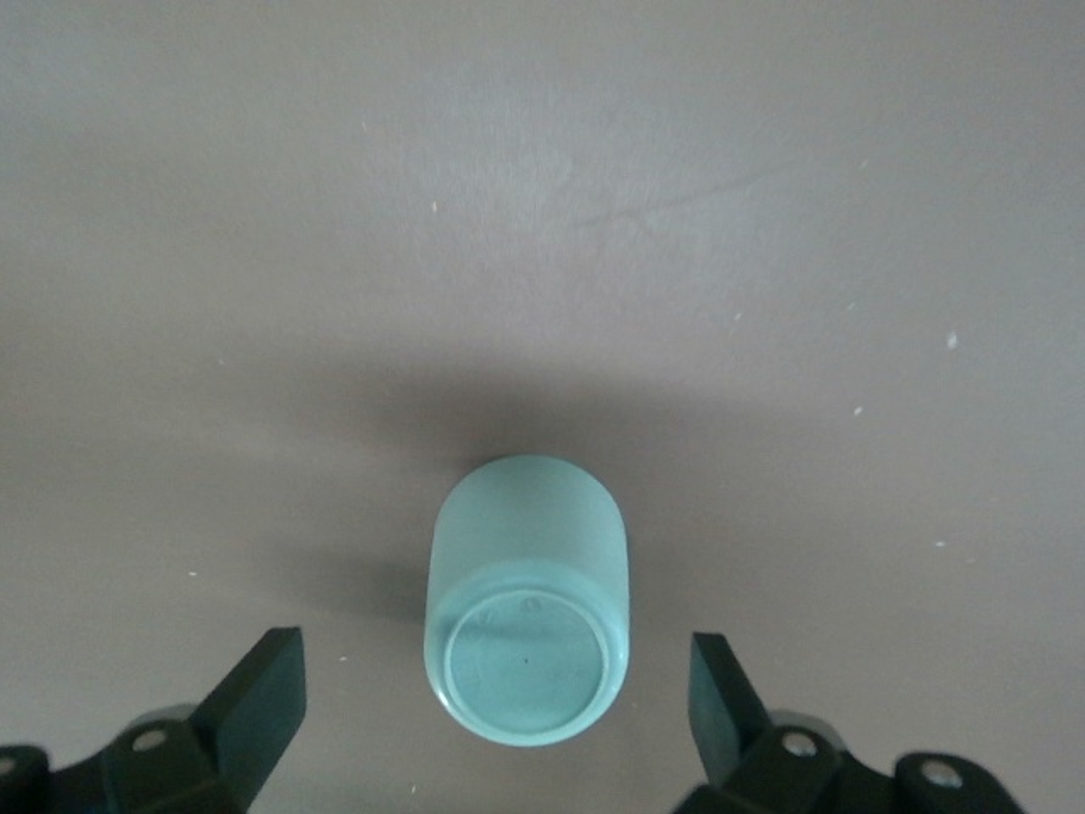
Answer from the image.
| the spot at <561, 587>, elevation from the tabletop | 8.3 cm |
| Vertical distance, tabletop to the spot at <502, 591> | 8.4 cm |
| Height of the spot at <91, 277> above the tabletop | 0.0 cm |
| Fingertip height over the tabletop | 9.5 cm |
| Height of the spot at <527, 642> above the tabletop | 8.4 cm |
